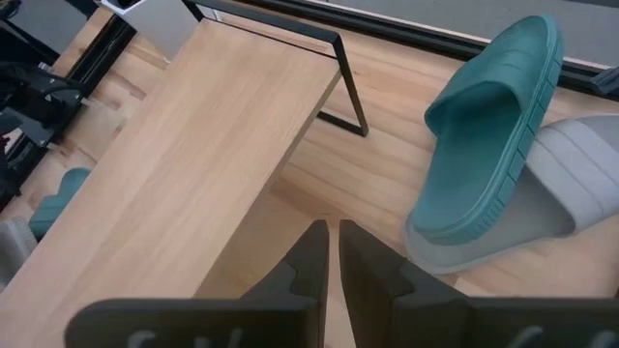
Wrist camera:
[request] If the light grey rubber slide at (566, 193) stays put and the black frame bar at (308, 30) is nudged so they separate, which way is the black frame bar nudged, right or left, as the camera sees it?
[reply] left
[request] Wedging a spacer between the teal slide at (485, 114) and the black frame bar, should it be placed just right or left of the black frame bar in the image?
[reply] right
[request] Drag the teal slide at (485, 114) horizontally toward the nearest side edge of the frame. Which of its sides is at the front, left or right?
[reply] right
